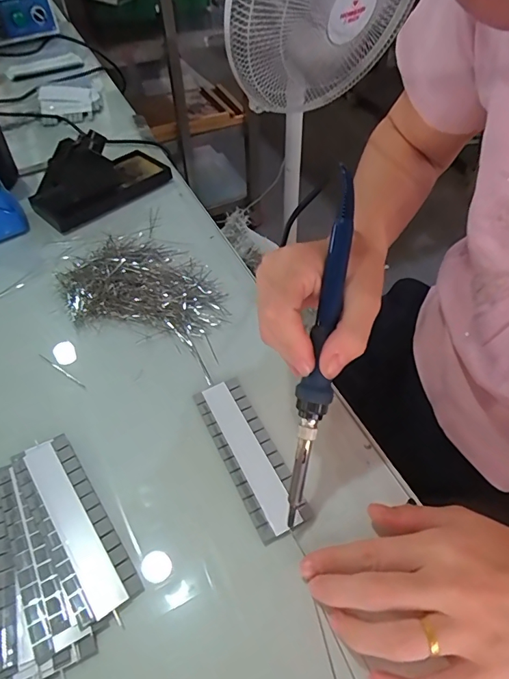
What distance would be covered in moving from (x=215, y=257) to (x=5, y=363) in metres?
0.224

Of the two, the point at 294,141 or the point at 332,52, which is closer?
the point at 332,52

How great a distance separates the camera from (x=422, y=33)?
32.8 centimetres

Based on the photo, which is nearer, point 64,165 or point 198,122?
point 64,165

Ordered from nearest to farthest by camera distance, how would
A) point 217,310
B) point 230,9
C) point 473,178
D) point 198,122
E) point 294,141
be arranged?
point 217,310 < point 473,178 < point 230,9 < point 294,141 < point 198,122

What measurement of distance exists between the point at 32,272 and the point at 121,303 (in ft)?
0.392

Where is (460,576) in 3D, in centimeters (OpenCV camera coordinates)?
(10.7, 12.3, 23.2)

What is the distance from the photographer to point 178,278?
1.483 ft

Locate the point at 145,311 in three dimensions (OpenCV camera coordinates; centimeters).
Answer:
(-10.3, -2.7, 42.2)

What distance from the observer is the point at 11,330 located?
1.361ft

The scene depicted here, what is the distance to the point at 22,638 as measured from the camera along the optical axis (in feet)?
0.816

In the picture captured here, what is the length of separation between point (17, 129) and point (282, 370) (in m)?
0.606

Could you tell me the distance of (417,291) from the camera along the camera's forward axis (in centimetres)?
51.5

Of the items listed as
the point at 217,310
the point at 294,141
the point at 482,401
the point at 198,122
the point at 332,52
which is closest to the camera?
the point at 482,401

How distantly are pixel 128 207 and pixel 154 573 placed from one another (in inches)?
16.51

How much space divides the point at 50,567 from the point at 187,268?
0.289 metres

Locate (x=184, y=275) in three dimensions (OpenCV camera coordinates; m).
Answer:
(-0.071, -0.065, 0.455)

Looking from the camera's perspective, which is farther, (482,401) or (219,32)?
(219,32)

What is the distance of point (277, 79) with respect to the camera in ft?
2.762

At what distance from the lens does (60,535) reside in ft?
0.947

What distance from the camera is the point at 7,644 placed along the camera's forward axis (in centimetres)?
24.7

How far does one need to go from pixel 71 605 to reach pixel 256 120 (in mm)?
1452

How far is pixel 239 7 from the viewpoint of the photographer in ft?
2.210
